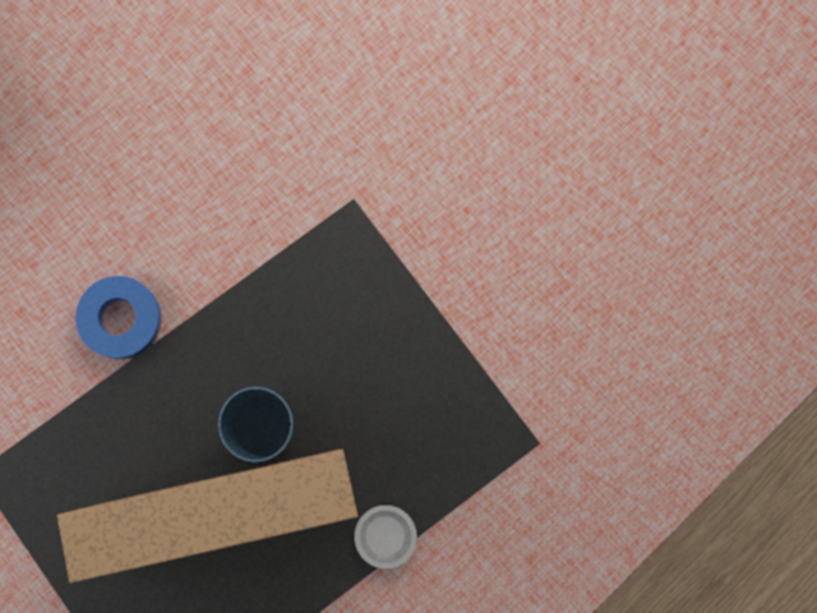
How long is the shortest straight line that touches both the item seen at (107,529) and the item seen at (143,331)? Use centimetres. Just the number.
11.4
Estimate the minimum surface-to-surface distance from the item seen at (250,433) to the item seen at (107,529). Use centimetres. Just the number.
0.5
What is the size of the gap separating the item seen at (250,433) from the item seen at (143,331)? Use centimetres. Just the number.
9.1
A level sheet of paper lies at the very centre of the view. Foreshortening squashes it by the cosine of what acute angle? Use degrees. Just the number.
9
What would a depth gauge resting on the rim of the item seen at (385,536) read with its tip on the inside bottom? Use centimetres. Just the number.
0.8
